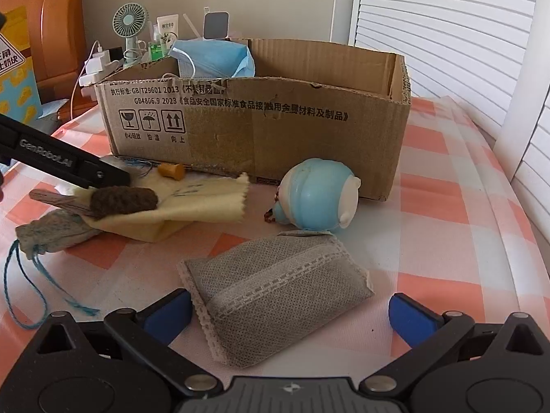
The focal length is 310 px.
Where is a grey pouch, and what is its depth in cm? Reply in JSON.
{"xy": [259, 296], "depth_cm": 14.0}
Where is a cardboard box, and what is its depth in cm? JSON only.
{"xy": [327, 100], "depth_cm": 17.0}
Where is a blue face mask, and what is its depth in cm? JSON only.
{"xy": [203, 58], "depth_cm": 29.9}
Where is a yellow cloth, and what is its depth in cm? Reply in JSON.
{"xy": [146, 226], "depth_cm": 17.0}
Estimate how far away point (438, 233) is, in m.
0.194
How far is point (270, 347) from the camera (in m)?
0.132
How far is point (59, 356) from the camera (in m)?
0.051
